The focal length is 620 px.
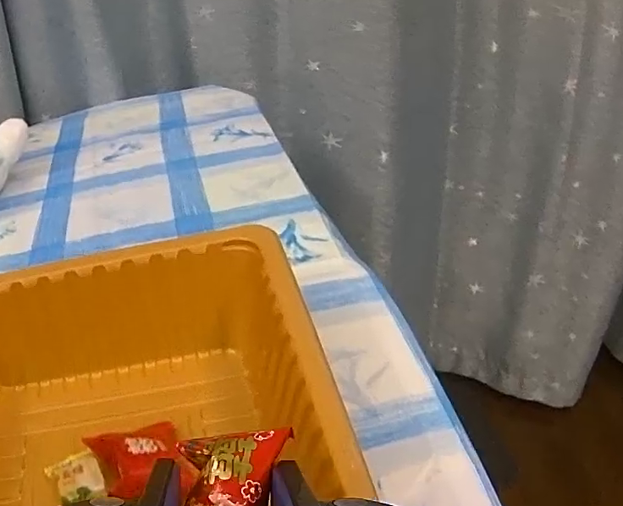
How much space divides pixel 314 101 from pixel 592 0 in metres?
0.462

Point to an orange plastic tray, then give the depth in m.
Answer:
(304, 323), 0.282 m

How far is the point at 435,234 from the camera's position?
1102mm

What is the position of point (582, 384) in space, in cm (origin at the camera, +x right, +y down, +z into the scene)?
(56.7, 25.4, 120.8)

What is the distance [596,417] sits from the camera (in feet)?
4.058

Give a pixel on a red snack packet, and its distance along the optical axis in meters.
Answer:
(232, 488), 0.129 meters

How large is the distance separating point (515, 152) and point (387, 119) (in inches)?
11.09

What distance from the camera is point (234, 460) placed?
0.441 feet

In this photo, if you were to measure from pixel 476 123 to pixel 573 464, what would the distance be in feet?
2.258

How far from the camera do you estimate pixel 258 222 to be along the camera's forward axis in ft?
1.550

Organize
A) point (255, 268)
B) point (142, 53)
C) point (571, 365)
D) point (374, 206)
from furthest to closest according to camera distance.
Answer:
point (571, 365) > point (374, 206) > point (142, 53) > point (255, 268)

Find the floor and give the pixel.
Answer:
[609, 501]

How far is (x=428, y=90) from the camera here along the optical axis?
916 mm

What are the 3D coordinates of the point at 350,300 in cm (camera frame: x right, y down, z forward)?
(2.4, 2.9, 39.4)

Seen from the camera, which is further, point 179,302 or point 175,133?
point 175,133

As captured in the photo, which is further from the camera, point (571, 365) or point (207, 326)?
point (571, 365)

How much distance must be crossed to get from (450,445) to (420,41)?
0.687 m

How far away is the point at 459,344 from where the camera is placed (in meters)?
1.242

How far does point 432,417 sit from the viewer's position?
0.313 metres

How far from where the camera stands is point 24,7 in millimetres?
668
